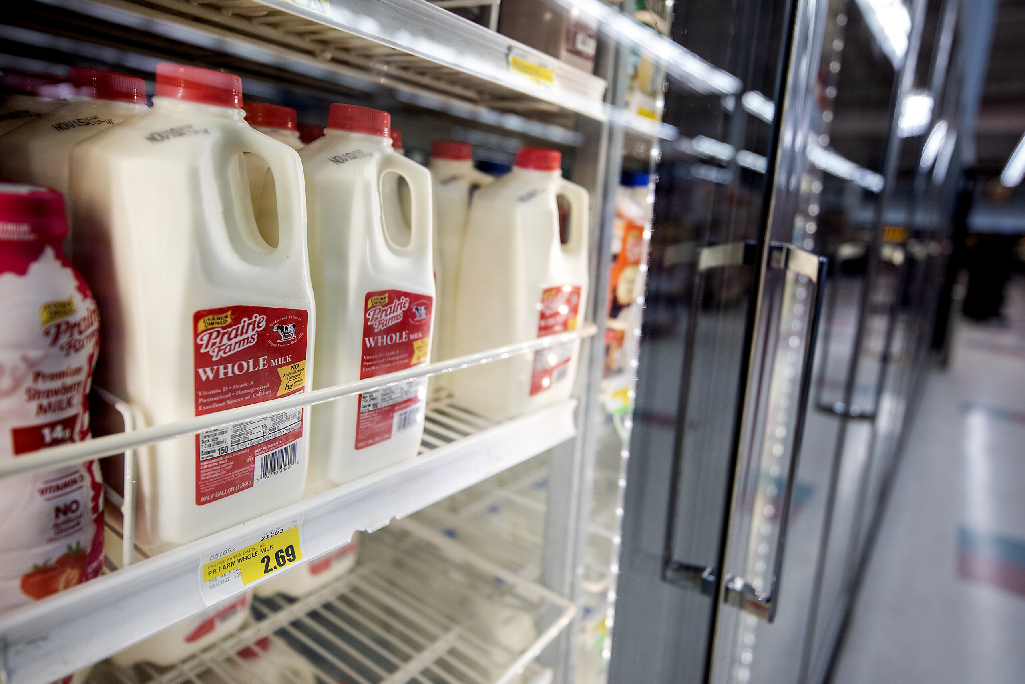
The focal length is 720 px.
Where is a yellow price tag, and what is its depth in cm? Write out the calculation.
Position in the image: (258, 557)
Endpoints: (203, 576), (298, 544)
Apparent size = sqrt((298 - 203)^2 + (576 - 544)^2) = 100 px
Physical size: about 5.3 cm
Depth = focal length * physical size / apparent size = 720 * 5.3 / 100 = 38.2 cm
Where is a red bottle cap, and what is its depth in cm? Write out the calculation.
Position in the image: (198, 85)
Endpoints: (157, 77), (241, 93)
Apparent size = sqrt((241 - 157)^2 + (93 - 77)^2) = 86 px
Physical size: about 4.3 cm
Depth = focal length * physical size / apparent size = 720 * 4.3 / 86 = 36.0 cm
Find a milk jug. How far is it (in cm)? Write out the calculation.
Position in the image: (198, 302)
Endpoints: (169, 64), (227, 523)
Apparent size = sqrt((227 - 169)^2 + (523 - 64)^2) = 463 px
Physical size: about 23.0 cm
Depth = focal length * physical size / apparent size = 720 * 23.0 / 463 = 35.8 cm
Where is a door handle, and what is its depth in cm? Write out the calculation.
Position in the image: (764, 386)
Endpoints: (727, 601), (788, 244)
Apparent size = sqrt((788 - 727)^2 + (601 - 244)^2) = 362 px
Physical size: about 28.5 cm
Depth = focal length * physical size / apparent size = 720 * 28.5 / 362 = 56.7 cm
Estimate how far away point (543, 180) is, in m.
0.565
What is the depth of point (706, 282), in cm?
53.6
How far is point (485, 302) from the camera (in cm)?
57.7
